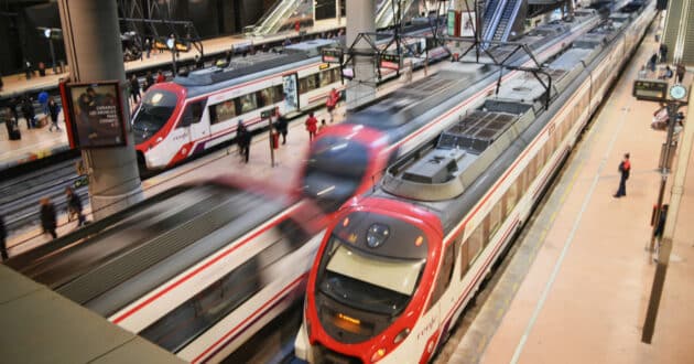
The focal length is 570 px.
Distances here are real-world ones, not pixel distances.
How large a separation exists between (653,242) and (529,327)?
205 inches

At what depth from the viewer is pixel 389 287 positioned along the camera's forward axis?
8617 millimetres

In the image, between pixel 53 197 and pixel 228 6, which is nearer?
pixel 53 197

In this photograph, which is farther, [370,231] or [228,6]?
[228,6]

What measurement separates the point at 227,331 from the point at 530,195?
327 inches

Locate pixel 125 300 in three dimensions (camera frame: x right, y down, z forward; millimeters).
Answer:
(-3048, 1626, 7891)

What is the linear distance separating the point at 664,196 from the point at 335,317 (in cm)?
1309

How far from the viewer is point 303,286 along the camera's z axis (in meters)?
11.1

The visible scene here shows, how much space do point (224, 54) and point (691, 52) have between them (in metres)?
30.8

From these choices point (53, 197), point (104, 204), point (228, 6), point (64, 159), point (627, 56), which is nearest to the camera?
point (104, 204)

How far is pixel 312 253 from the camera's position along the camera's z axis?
36.9 feet

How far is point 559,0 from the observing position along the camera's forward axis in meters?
42.5

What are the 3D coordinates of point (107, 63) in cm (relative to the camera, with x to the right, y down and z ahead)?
(-529, -262, 1270)

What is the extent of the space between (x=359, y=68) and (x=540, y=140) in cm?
1145

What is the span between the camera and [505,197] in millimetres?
11789

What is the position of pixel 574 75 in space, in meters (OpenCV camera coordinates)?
(8.07, -3.77, 20.38)

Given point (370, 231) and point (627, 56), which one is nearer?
point (370, 231)

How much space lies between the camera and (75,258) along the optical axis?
28.5ft

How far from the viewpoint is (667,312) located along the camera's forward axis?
449 inches

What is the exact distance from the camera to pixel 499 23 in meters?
38.2

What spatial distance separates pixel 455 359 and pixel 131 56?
2965 cm

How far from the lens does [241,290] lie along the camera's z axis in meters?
9.74

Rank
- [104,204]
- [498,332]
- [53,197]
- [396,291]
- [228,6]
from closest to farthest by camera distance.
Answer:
1. [396,291]
2. [498,332]
3. [104,204]
4. [53,197]
5. [228,6]
